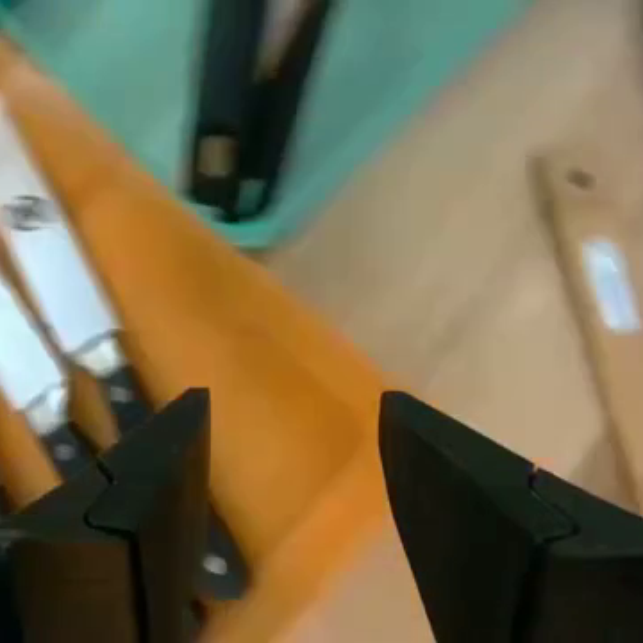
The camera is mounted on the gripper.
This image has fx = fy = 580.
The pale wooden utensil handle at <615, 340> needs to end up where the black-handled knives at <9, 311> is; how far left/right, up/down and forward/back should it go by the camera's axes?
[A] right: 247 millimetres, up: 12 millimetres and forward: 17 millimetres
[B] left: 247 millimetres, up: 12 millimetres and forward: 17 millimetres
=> [B] left: 247 millimetres, up: 12 millimetres and forward: 17 millimetres
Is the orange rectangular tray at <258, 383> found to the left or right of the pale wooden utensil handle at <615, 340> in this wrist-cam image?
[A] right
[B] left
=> [B] left
